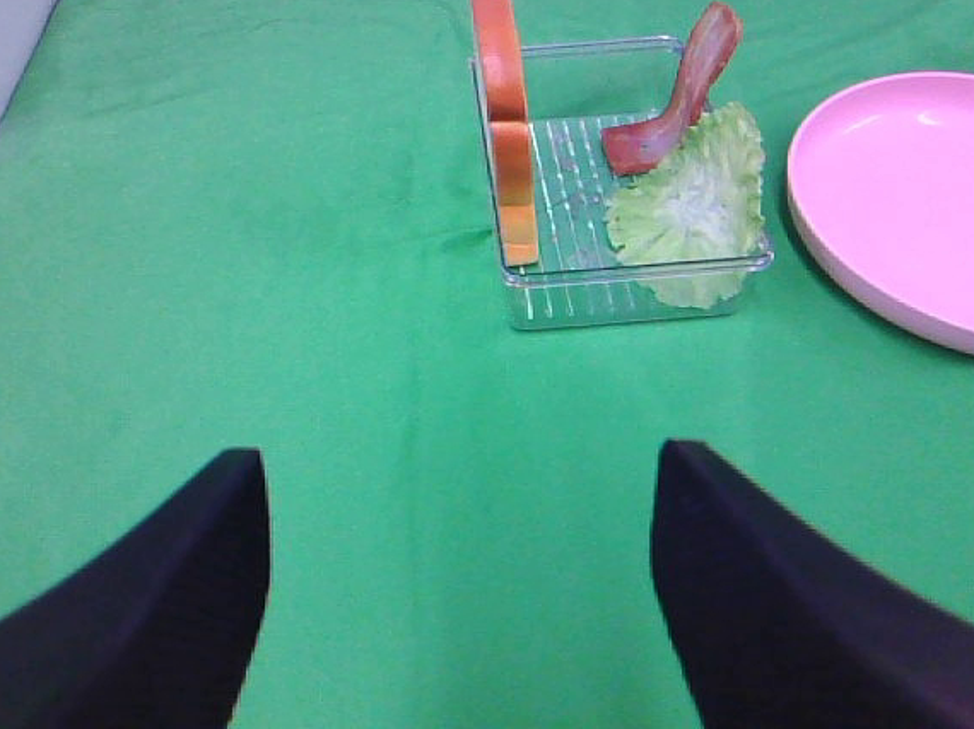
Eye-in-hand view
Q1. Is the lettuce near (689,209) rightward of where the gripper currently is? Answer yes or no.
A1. Yes

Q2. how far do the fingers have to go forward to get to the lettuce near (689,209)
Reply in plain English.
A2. The approach-axis offset between the TCP and the lettuce near (689,209) is 0.359 metres.

